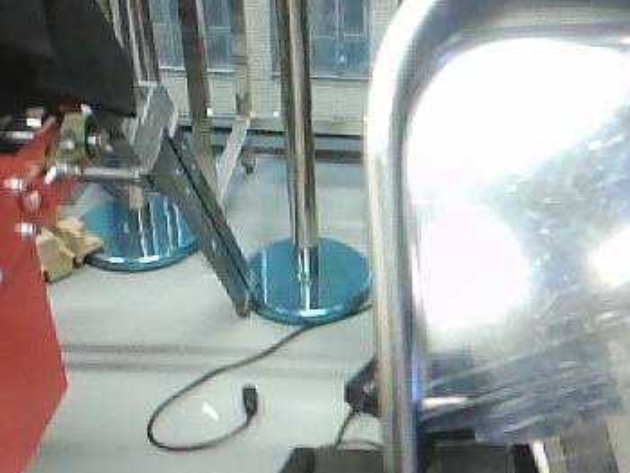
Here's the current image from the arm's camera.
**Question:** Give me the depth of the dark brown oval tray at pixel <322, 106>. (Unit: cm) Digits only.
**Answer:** Not in this picture.

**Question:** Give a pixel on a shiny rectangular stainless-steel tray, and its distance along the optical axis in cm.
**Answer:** <526, 213>, 14.7cm

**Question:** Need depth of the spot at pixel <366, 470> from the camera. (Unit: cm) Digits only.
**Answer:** 10.4

